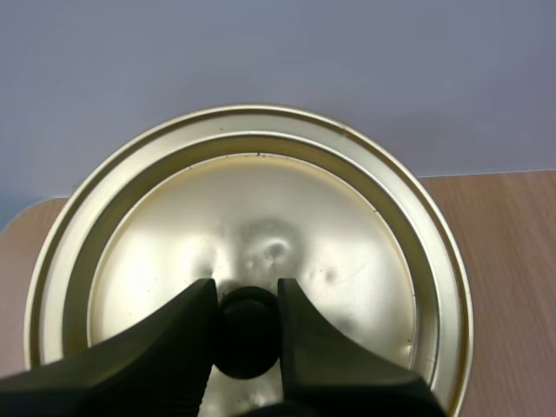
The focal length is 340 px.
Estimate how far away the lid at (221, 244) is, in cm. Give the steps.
True span ≈ 17.1 cm
Opposite edges: (53, 226), (464, 270)
Apparent span = √((464 − 53)² + (270 − 226)²) = 413 px
Distance = focal length × true span / apparent span = 340 × 17.1 / 413 = 14.1 cm
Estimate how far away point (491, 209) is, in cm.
24.1
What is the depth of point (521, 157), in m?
0.238
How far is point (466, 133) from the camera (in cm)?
21.6
